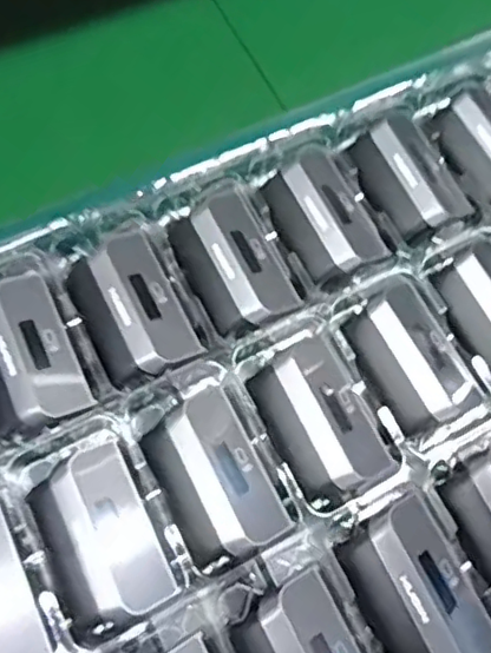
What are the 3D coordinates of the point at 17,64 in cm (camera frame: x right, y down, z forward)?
(-15.3, -17.6, 45.2)

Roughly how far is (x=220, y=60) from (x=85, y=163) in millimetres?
138

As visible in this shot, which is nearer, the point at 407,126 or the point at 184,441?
the point at 184,441

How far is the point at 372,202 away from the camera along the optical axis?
39.9 centimetres

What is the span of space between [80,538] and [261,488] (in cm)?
8.4

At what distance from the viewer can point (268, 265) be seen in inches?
14.57

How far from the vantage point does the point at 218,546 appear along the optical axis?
0.329m

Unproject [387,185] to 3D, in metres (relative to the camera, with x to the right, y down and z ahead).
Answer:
(0.081, -0.081, 0.393)

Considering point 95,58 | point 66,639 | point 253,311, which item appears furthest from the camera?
point 95,58

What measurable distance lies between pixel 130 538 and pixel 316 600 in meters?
0.087

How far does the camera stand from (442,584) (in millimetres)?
330

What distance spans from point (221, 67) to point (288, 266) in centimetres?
25.8

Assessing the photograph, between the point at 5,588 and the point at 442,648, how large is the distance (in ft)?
0.629

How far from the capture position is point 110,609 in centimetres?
31.5

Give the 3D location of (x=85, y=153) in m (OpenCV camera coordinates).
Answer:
(-0.126, -0.137, 0.539)

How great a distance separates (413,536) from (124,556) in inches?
5.21

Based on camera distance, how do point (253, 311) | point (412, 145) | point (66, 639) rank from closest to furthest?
point (66, 639)
point (253, 311)
point (412, 145)

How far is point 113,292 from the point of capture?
1.147ft

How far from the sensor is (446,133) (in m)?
0.415

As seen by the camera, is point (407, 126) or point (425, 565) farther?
point (407, 126)

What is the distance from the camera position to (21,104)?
0.472 m

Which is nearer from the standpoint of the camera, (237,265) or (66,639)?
(66,639)

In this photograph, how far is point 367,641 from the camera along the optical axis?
0.329m
